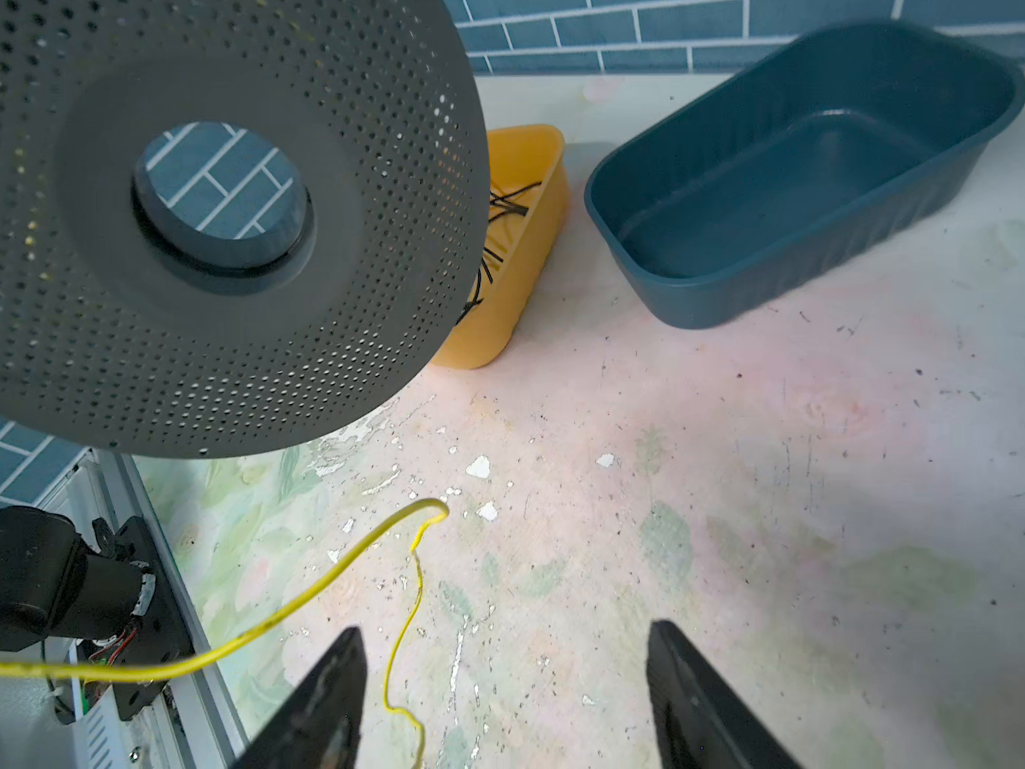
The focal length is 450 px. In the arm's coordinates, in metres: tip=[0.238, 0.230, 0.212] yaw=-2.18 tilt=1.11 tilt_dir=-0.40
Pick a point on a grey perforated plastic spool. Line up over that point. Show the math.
Grey perforated plastic spool: pixel (20, 81)
Going straight down, the gripper lands at: (639, 691)
Offset right in the image ≈ -0.093 m
Offset up in the image ≈ 0.116 m
Image right, in the arm's axes = (cos(yaw), sin(yaw)) = (cos(-2.18), sin(-2.18)) = (-0.572, -0.820)
Image up, in the arm's axes = (-sin(yaw), cos(yaw)) = (0.820, -0.572)
Move = offset right × image right + offset up × image up = -0.093 × (-0.572, -0.820) + 0.116 × (0.820, -0.572) = (0.148, 0.010) m
New position = tip + move = (0.238, 0.230) + (0.148, 0.010) = (0.386, 0.240) m
Length of the move = √(0.148² + 0.010²) = 0.148 m
Lined up before the move (within 0.02 m)? 0.148 ≥ 0.02, so no
